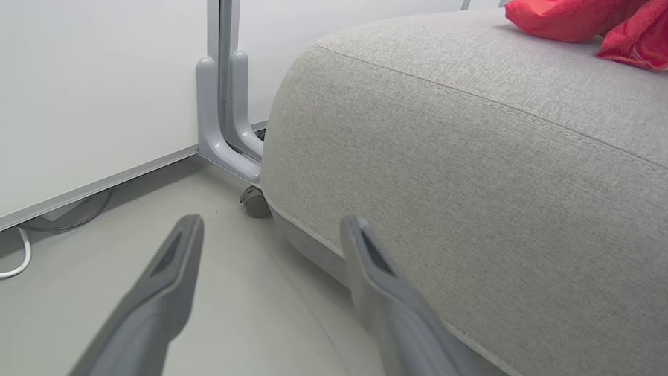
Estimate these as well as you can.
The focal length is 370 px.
Q: Can you estimate how far the surface at x=183, y=193 is from the surface at x=329, y=88? Give it in cm.
A: Approx. 41.2 centimeters
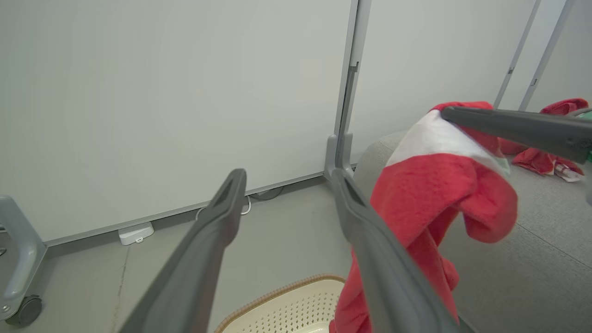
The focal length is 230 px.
Q: Can you estimate how far the surface at x=254, y=280 is from the surface at x=299, y=248? Give it in cm.
A: Approx. 16.3 centimeters
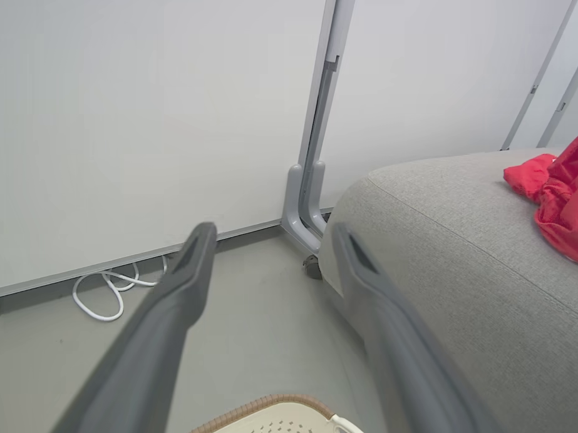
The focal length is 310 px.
Q: Can you estimate how far the surface at x=258, y=300 is from the surface at x=508, y=205? Give it in cm.
A: Approx. 50.9 centimeters
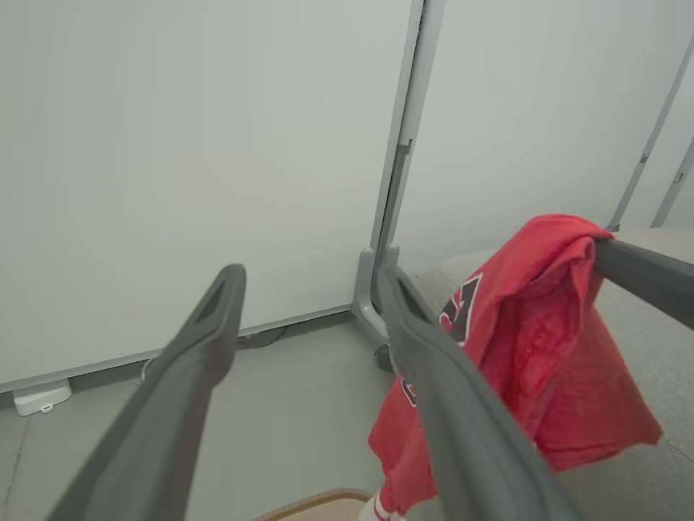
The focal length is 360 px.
Q: Can you estimate how far the surface at x=683, y=175 is from the surface at x=430, y=256? Give it in cm.
A: Approx. 95.8 centimeters
